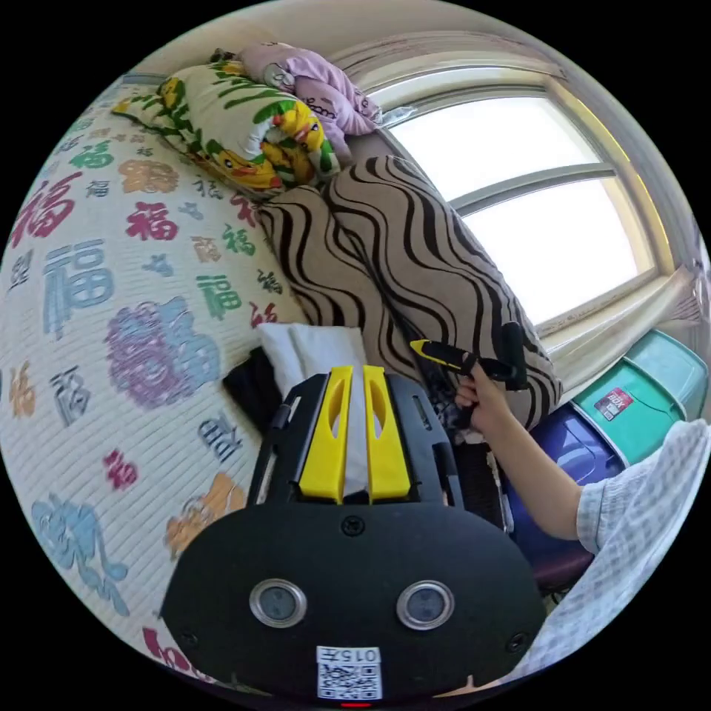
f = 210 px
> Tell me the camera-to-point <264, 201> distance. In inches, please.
~17.8 inches
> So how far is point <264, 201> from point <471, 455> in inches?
~36.8 inches
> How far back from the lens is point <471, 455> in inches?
~19.6 inches
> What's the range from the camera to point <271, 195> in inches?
~17.6 inches
